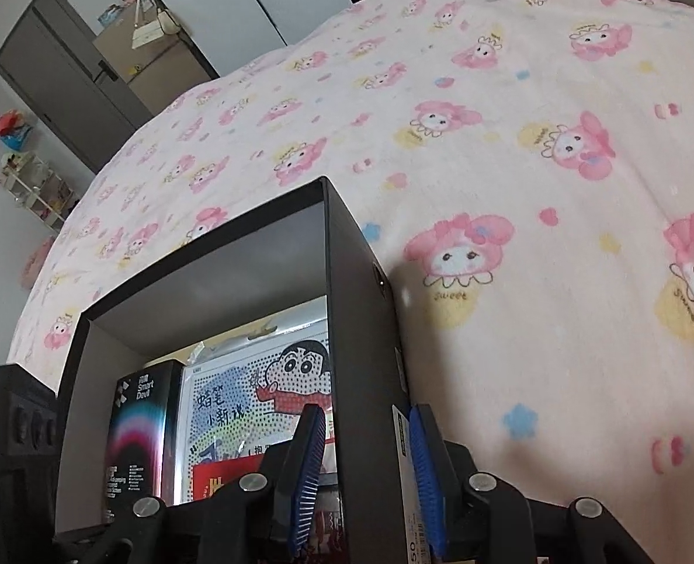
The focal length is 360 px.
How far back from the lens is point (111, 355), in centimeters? ~32.0 cm
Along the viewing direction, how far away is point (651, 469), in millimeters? ~115 mm
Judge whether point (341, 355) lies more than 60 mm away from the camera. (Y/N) Y
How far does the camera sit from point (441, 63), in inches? ~17.5 in
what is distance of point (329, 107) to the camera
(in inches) ~20.3 in
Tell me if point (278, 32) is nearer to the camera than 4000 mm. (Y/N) Y
